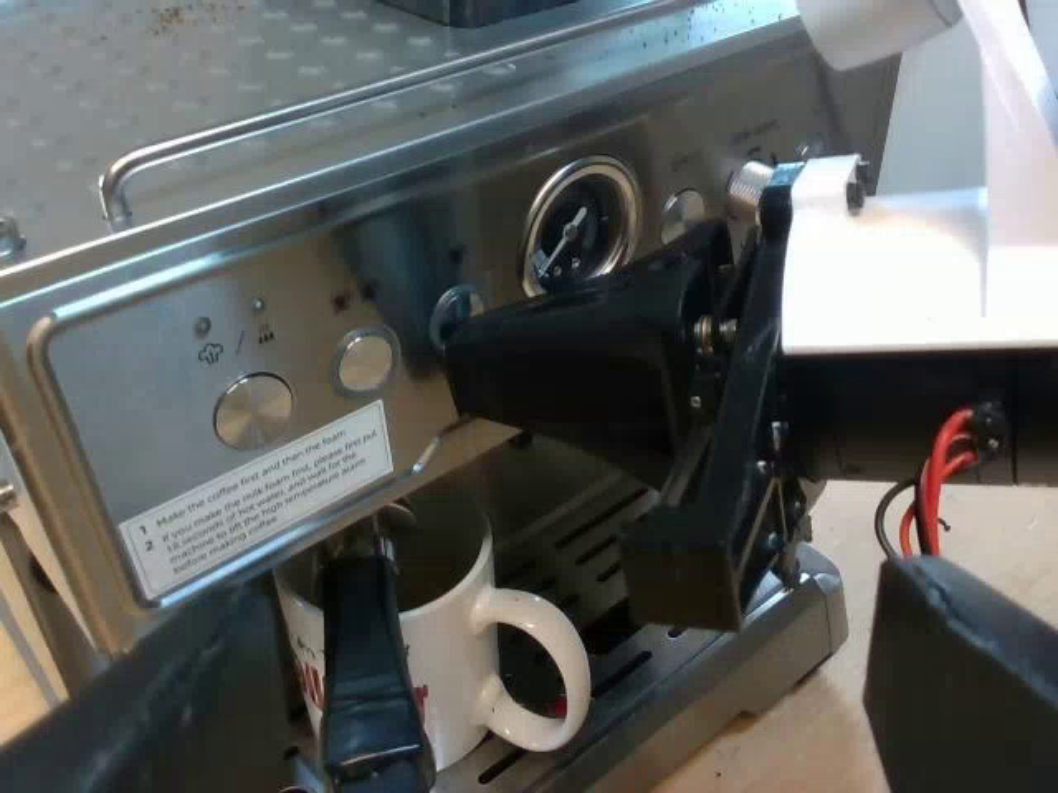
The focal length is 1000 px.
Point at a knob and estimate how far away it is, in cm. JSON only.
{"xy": [255, 408], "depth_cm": 23.1}
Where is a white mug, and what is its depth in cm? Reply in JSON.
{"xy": [450, 631], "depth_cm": 35.9}
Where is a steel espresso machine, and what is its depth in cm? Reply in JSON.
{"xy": [324, 318], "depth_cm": 23.3}
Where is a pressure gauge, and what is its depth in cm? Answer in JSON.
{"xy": [582, 223], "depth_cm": 28.3}
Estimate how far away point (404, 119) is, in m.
0.240
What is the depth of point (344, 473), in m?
0.260
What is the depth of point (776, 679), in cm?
47.5
